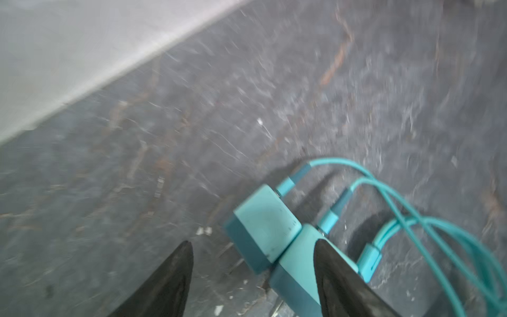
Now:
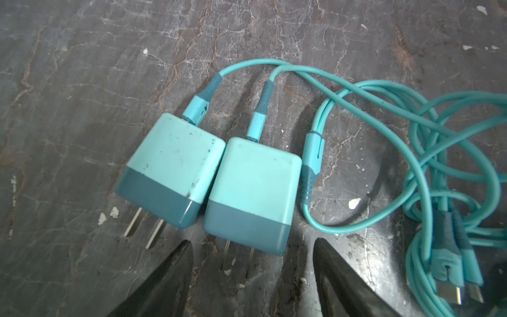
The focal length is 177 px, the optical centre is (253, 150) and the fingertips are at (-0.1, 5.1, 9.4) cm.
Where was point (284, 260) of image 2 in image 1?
out of view
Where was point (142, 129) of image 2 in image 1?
[242, 179]
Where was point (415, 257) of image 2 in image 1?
out of view
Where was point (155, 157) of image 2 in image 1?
[253, 216]
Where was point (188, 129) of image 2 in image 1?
[280, 206]
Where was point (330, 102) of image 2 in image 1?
[397, 225]
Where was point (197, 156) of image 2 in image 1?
[280, 229]
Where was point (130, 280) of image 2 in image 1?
[203, 285]
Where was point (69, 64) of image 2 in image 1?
[211, 115]
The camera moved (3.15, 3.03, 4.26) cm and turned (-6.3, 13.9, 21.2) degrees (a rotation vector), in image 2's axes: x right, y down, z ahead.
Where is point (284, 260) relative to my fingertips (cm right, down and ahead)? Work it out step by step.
In image 1: out of view, so can't triangulate
Depth by eye: about 10.2 cm
Right of the camera: about 1.8 cm
Down from the camera: about 5.9 cm
Offset = (right, down, depth) - fingertips = (1.8, 5.9, 10.2) - (-0.1, 5.1, 9.4) = (1.9, 0.8, 0.8) cm
Between the fingers? maybe
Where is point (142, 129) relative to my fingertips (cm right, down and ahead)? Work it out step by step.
In image 1: (242, 179)
Lens distortion: small
Without the rotation = (242, 179) rotated by (6.3, -13.9, -21.2) degrees = (207, 170)
Shift in x = 207 - 142 = 65 px
Pixels from centre = 207 - 253 = -46 px
Depth = (focal length * move right - pixels from centre * move ahead) / shift = (177 * 3.15 - (-46) * 4.26) / 65 = (557.55 - (-195.96)) / 65 = 753.51 / 65 = 11.6 cm
Right of the camera = (x - centre x) * depth / focal length = (142 - 253) * 11.6 / 177 = -7.3 cm
Down from the camera = (y - centre y) * depth / focal length = (129 - 150) * 11.6 / 177 = -1.4 cm
Offset = (right, down, depth) - fingertips = (-7.3, -1.4, 11.6) - (-0.1, 5.1, 9.4) = (-7.2, -6.5, 2.2) cm
Between the fingers? no
